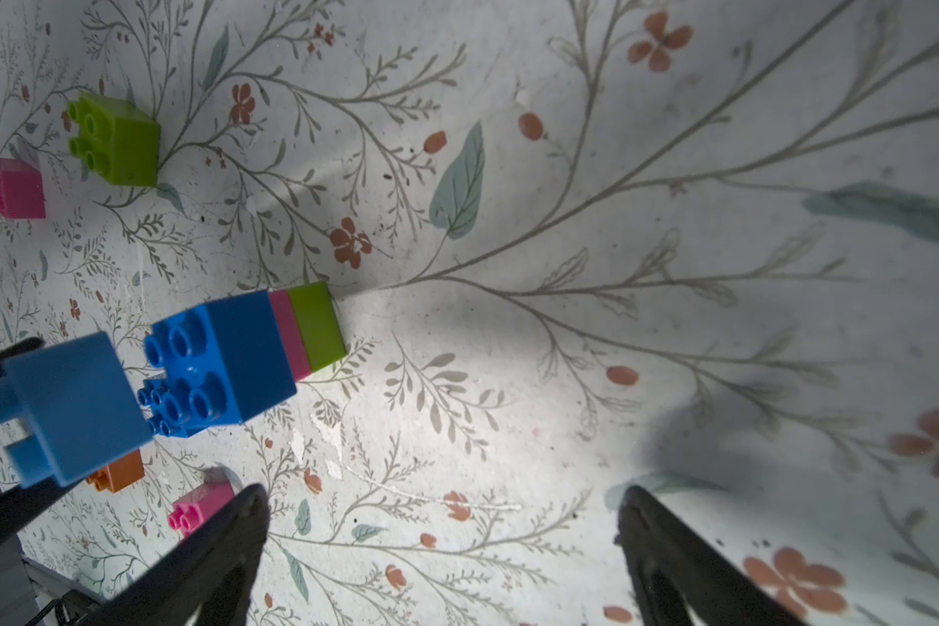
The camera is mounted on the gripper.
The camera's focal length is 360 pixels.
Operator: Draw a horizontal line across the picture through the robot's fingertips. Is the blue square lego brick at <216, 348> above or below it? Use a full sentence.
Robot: In the picture, the blue square lego brick at <216, 348> is above the robot's fingertips.
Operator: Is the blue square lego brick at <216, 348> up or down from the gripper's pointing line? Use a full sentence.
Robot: In the tool frame, the vertical direction toward the blue square lego brick at <216, 348> is up.
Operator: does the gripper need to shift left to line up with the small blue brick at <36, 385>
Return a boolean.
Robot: true
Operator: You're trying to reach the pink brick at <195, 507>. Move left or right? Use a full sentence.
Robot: In the photo, the pink brick at <195, 507> is found to the left of the gripper.
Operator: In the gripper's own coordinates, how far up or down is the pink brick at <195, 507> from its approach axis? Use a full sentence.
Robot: The gripper's vertical error to the pink brick at <195, 507>, expressed in its own frame, is 10.1 centimeters down.
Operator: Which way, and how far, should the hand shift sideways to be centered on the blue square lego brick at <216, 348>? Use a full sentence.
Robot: Measured sideways from the fingers, the position of the blue square lego brick at <216, 348> is 6.3 centimeters left.
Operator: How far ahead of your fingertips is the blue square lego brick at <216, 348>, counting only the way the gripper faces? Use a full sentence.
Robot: In the gripper's forward direction, the gap from the tips to the blue square lego brick at <216, 348> measures 1.8 centimeters.
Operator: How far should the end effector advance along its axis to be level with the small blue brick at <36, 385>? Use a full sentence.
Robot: The approach depth from the fingertips to the small blue brick at <36, 385> is about 1.6 centimeters.
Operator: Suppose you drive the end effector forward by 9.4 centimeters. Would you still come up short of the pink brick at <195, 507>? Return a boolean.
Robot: false
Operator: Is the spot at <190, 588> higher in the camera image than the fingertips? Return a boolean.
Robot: False.
